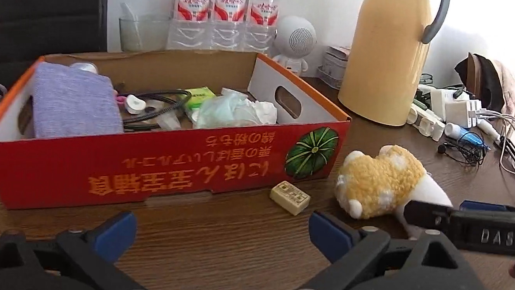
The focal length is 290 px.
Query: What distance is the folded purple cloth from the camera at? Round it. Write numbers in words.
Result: Eleven inches
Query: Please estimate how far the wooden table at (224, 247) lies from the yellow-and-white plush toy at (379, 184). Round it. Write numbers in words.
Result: Six inches
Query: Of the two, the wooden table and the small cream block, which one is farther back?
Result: The small cream block
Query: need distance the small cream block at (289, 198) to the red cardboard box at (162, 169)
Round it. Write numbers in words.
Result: Four inches
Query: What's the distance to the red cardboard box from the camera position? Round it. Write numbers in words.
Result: Nine inches
